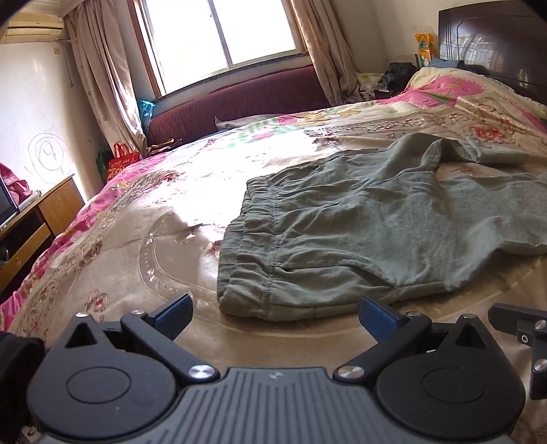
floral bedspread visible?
yes
